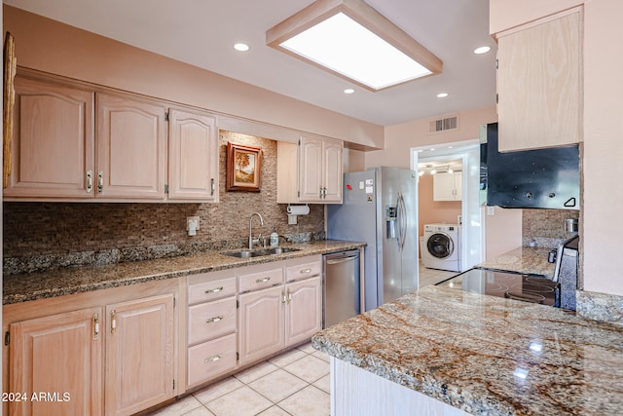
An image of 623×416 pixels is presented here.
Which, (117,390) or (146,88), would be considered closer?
(117,390)

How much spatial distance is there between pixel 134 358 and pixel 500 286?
2.21m

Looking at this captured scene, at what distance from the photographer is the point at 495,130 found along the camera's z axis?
1.41 metres

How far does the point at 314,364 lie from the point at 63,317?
6.03ft

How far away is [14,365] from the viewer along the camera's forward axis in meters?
1.56

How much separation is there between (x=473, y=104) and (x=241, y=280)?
3.03 m

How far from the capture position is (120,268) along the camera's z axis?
217 centimetres

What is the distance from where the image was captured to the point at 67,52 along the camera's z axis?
1.93 m

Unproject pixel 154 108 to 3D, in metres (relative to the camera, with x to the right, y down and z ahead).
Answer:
(-1.13, -0.72, 2.28)

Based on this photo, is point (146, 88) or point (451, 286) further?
point (146, 88)

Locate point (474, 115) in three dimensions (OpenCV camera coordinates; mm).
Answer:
(1865, -1058, 3615)

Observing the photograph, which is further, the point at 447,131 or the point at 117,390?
the point at 447,131

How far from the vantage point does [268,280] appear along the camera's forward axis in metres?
2.66

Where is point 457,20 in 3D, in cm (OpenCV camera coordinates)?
(88, -112, 190)

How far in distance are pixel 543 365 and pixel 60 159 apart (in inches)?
97.4

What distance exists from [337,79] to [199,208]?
167cm

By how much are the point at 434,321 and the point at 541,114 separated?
90 cm

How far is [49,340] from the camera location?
165 cm

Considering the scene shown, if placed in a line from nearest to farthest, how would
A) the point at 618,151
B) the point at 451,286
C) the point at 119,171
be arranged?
the point at 618,151 < the point at 451,286 < the point at 119,171

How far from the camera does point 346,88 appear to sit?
294cm

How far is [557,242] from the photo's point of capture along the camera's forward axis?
3141 millimetres

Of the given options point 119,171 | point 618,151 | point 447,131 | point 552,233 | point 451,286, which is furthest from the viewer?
point 447,131

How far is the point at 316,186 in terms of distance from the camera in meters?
3.52
